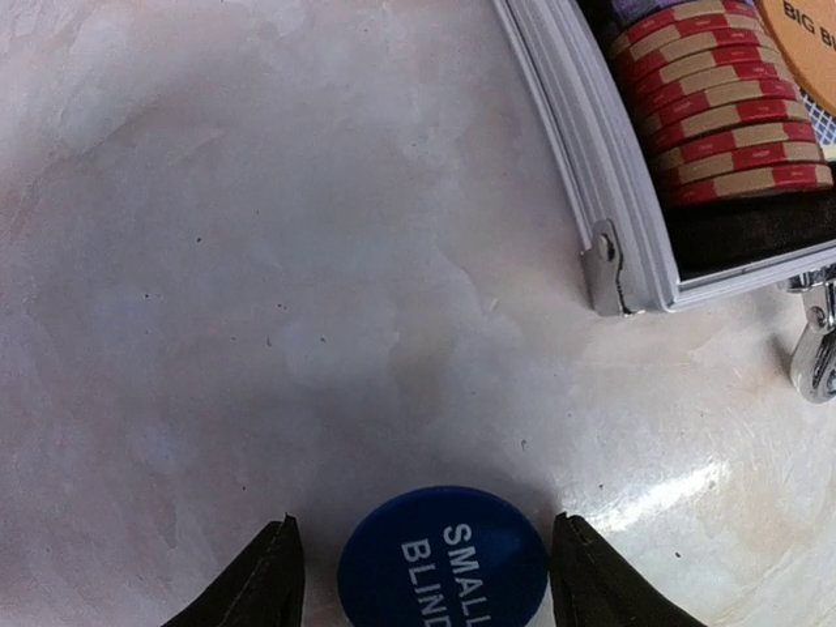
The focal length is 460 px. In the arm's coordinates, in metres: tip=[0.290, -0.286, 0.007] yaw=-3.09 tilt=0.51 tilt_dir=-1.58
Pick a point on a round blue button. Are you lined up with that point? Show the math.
Round blue button: at (442, 555)
Where the gripper would land: (425, 542)
Offset right in the image ≈ 0.003 m
Offset up in the image ≈ 0.000 m
Image right, in the arm's axes = (cos(yaw), sin(yaw)) = (cos(-3.09), sin(-3.09)) = (-0.999, -0.052)
Image up, in the arm's axes = (-sin(yaw), cos(yaw)) = (0.052, -0.999)
Move = offset right · image right + offset up · image up = 0.003 · (-0.999, -0.052) + 0.000 · (0.052, -0.999) = (-0.003, 0.000) m
New position = tip + move = (0.290, -0.286) + (-0.003, 0.000) = (0.287, -0.286) m
Length of the move = √((-0.003)² + 0.000²) = 0.003 m
Lined up (within 0.02 m)? 0.003 < 0.02, so yes
